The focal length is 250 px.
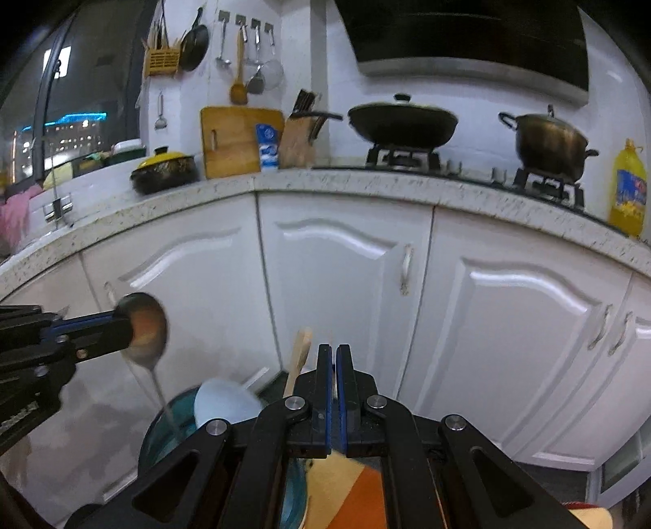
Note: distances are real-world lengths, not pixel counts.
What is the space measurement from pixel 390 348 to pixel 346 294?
0.17m

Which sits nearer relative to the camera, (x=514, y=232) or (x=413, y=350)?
(x=514, y=232)

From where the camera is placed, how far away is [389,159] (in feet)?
2.00

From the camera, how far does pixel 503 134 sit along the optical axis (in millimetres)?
612

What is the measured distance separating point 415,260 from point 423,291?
67mm

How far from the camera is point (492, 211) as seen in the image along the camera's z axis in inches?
12.55

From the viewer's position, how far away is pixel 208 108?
24.59 inches

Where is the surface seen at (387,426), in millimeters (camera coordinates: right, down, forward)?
(19, 43, 69)

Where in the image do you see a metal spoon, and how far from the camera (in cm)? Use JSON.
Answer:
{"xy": [145, 328], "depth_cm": 12.0}

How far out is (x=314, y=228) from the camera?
0.56m

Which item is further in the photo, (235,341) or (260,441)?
(235,341)

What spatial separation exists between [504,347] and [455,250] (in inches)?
9.11

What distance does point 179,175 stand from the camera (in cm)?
66.6

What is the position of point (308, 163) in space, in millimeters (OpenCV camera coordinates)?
(-76, -492, 896)

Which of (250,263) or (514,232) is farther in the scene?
(250,263)

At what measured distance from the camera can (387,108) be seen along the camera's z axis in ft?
1.56

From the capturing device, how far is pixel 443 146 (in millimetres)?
770

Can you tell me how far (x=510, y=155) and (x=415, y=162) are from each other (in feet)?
1.41
